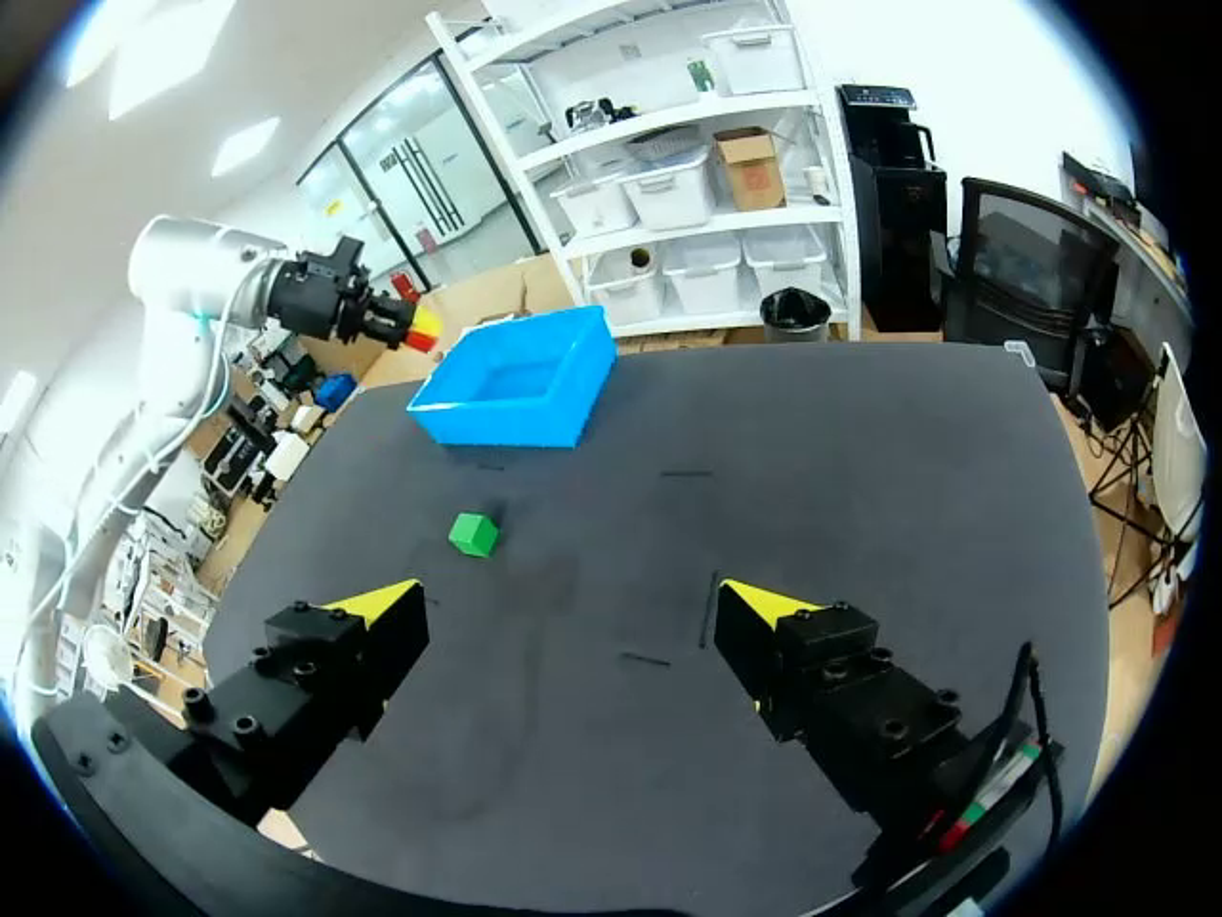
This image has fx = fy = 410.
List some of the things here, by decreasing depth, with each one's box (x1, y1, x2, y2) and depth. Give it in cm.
- clear plastic storage box: [588, 250, 664, 327]; 153.1 cm
- clear plastic storage box: [663, 233, 743, 313]; 134.3 cm
- clear plastic storage box: [550, 170, 638, 237]; 130.3 cm
- clear plastic storage box: [743, 225, 827, 298]; 125.9 cm
- black trash can: [760, 287, 832, 342]; 125.3 cm
- white metal shelf: [563, 204, 842, 260]; 113.4 cm
- clear plastic storage box: [617, 145, 714, 229]; 109.0 cm
- cardboard box: [714, 128, 785, 210]; 93.5 cm
- blue plastic bin: [407, 306, 617, 447]; 53.4 cm
- green cube: [449, 512, 498, 558]; 35.2 cm

